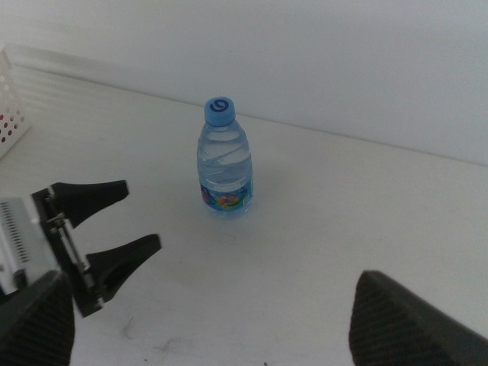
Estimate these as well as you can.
[INFO] gripper lateral delta to the blue cap at [220, 106]: right: 0.025 m
[INFO] the bottle at [224, 163] horizontal offset from tool tip: right: 0.033 m
[INFO] the blue cap at [220, 106] distance along gripper axis: 0.364 m
[INFO] jaw tips to the bottle at [224, 163] forward along the tool axis: 0.383 m
